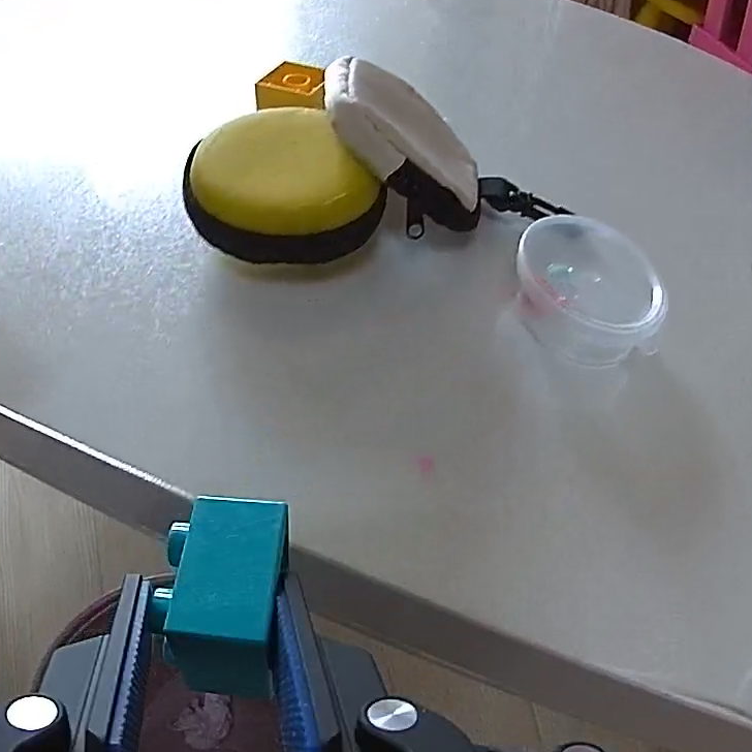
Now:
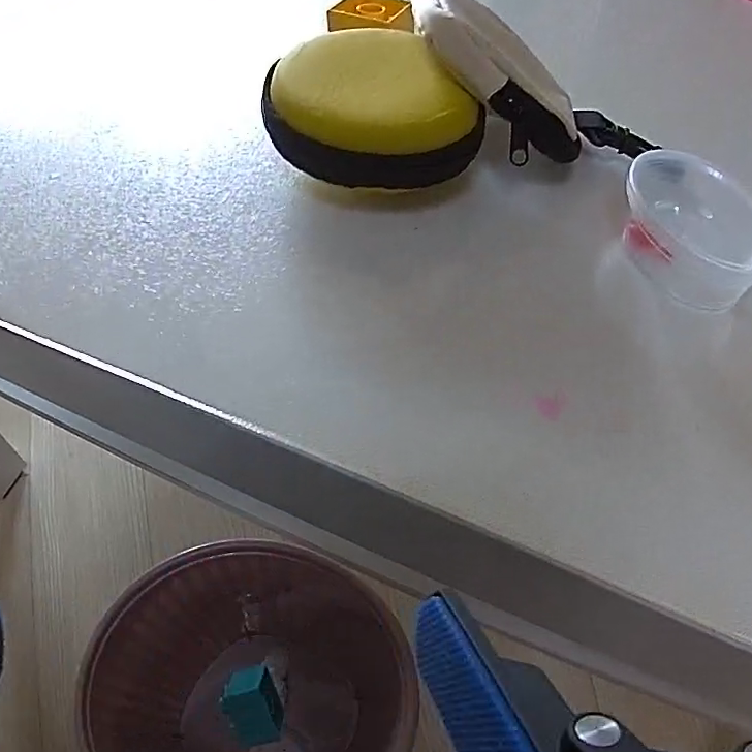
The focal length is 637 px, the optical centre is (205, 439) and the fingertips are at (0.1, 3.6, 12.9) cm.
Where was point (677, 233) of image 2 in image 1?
[566, 296]
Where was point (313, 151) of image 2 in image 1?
[223, 232]
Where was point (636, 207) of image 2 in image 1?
[524, 274]
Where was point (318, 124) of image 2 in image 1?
[228, 207]
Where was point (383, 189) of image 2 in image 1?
[287, 265]
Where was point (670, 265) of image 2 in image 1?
[558, 327]
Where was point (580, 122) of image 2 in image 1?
[483, 190]
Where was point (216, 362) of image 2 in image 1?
[132, 424]
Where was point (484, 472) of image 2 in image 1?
[365, 524]
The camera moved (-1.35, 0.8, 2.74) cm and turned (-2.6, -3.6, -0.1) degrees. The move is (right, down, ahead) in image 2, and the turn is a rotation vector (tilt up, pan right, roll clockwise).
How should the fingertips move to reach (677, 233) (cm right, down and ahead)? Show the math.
Match in image 1: (566, 296)
Lens distortion: too large to triangulate
Depth ≈ 16.7 cm
Right of the camera ≈ 16.3 cm
Down from the camera ≈ -7.1 cm
From the fingertips = (right, down, depth) - fingertips = (16.3, -7.1, 16.7) - (0.1, 3.6, 12.9) = (16.2, -10.7, 3.8) cm
If I closed now, would that point be between the fingertips? no
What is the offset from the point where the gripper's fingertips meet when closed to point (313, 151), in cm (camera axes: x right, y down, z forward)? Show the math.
Match in image 1: (223, 232)
Lens distortion: too large to triangulate
Depth ≈ 18.5 cm
Right of the camera ≈ 3.4 cm
Down from the camera ≈ -9.1 cm
From the fingertips = (right, down, depth) - fingertips = (3.4, -9.1, 18.5) - (0.1, 3.6, 12.9) = (3.3, -12.7, 5.6) cm
If I closed now, would that point be between the fingertips? no
